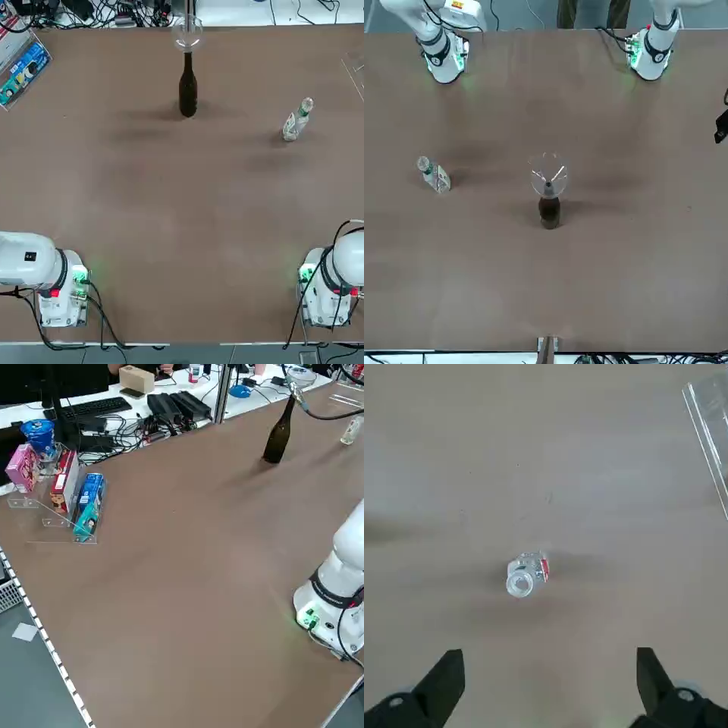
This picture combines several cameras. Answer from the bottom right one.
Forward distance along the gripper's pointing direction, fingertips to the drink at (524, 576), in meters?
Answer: About 0.290m.
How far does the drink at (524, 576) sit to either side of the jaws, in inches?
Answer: Left by 2.4in.
